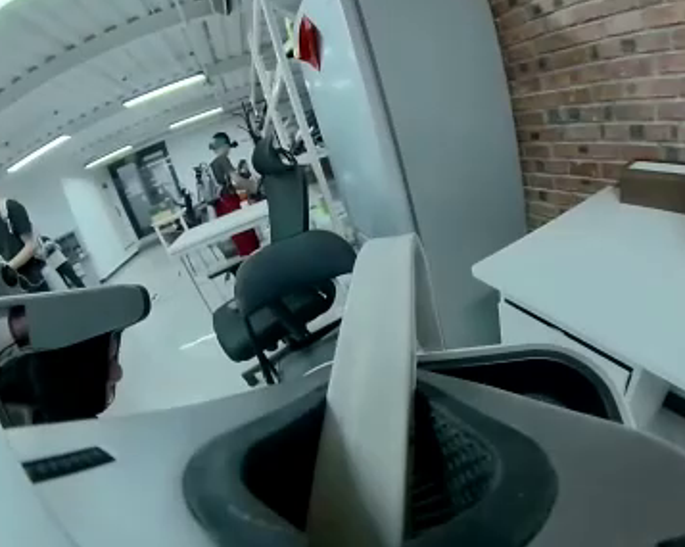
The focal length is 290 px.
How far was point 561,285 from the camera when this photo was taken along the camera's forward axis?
0.433 meters

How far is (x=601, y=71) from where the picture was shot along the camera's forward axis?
19.27 inches

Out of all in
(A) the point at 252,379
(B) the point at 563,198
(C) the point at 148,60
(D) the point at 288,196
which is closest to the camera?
(B) the point at 563,198

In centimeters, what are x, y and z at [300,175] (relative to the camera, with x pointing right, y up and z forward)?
(-17.5, 38.9, 111.2)

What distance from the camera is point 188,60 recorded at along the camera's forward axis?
125.68 inches

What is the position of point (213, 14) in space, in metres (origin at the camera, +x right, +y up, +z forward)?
(-1.350, 2.468, 2.059)

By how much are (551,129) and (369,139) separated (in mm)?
639

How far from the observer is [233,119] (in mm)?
4088

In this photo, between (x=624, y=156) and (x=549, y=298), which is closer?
(x=549, y=298)

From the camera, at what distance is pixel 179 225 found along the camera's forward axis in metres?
4.691

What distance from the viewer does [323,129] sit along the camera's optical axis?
103.0 centimetres

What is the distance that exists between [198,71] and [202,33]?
620 millimetres

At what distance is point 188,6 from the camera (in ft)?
6.382

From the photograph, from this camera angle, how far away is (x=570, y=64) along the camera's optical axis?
0.558m

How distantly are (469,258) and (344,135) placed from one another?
589 mm

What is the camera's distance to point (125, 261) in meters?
4.700

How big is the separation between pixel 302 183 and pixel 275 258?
1.099ft

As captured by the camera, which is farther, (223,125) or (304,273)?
(223,125)

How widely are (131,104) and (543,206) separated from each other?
15.297 feet

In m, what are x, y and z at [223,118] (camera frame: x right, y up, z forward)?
(-1.953, 2.406, 4.047)

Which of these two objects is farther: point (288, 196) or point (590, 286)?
point (288, 196)

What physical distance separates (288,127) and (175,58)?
283.1cm

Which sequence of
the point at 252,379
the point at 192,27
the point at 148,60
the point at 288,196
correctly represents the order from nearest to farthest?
the point at 288,196 < the point at 252,379 < the point at 192,27 < the point at 148,60
